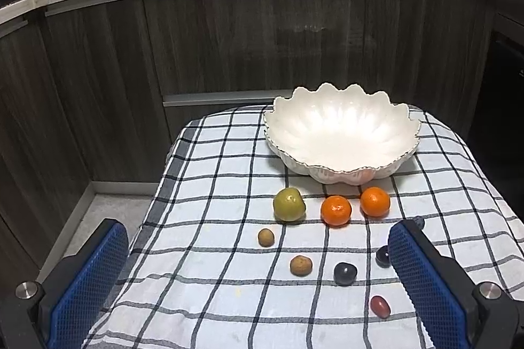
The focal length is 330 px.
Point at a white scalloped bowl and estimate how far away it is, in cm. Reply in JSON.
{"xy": [339, 139], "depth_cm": 62.8}
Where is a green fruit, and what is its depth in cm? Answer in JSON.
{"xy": [289, 204], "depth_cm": 44.7}
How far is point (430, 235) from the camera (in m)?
0.407
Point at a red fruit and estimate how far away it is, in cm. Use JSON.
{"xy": [380, 307], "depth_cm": 31.9}
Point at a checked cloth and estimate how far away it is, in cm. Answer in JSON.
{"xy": [209, 333], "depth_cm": 31.5}
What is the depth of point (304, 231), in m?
0.447
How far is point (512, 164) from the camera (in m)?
0.694
